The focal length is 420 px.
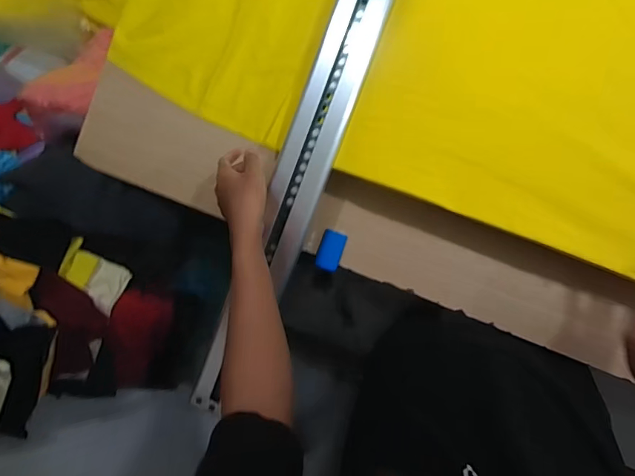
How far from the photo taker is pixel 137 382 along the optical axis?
0.964 metres

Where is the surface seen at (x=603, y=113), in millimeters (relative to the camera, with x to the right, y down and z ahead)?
(418, -183, 589)

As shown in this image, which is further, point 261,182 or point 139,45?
point 139,45

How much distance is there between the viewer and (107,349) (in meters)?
0.863

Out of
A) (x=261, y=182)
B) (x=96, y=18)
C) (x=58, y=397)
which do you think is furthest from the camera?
(x=96, y=18)

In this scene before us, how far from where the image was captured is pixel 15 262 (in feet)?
2.363

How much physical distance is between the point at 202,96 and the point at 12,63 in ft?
2.600

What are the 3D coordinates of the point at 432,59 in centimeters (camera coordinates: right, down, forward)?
(17.2, -26.6, 62.0)

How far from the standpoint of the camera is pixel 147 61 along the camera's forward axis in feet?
2.613

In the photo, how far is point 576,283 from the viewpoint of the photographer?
26.21 inches

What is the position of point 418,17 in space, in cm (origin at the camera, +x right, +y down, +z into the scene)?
(15.4, -33.4, 63.0)

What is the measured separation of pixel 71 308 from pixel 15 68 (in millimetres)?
820

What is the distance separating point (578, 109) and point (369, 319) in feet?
3.215

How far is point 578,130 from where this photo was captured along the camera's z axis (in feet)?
1.987

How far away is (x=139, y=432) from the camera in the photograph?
866mm

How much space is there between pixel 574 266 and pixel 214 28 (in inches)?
29.40

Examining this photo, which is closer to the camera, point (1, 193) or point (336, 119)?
point (336, 119)

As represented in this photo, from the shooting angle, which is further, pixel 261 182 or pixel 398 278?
pixel 398 278

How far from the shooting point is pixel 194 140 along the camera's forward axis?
79.2 centimetres

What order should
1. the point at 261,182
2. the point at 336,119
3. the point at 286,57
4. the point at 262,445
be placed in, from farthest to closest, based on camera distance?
1. the point at 286,57
2. the point at 336,119
3. the point at 261,182
4. the point at 262,445

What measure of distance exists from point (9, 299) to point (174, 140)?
363 millimetres

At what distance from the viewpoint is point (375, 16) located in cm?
66.1

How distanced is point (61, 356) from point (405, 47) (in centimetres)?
82.4
